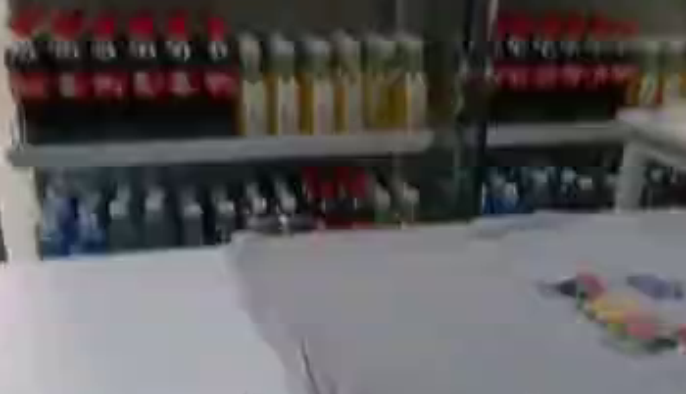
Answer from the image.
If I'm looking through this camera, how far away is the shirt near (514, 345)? 0.50 metres
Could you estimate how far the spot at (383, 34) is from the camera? 1.52 metres
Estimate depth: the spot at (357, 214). 1.50 metres
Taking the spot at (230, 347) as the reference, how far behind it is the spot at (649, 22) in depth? 1.45 metres
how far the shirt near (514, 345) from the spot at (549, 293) 0.11 metres
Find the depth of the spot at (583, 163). 1.75 metres
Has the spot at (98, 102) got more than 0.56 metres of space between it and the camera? yes
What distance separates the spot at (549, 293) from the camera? 0.59 metres
